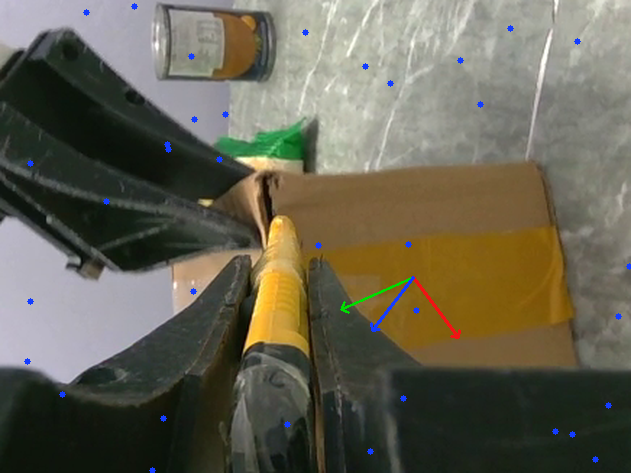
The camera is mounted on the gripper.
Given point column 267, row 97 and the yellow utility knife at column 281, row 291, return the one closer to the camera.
The yellow utility knife at column 281, row 291
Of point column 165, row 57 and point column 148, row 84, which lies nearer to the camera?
Point column 165, row 57
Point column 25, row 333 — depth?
Around 75.2 cm
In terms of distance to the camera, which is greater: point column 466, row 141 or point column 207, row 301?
Point column 466, row 141
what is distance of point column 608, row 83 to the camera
Around 22.9 cm
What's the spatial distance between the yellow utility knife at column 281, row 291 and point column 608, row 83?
Around 18.4 cm
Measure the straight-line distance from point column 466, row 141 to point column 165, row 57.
Around 32.4 cm
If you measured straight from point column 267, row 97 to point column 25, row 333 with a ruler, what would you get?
Around 46.3 cm
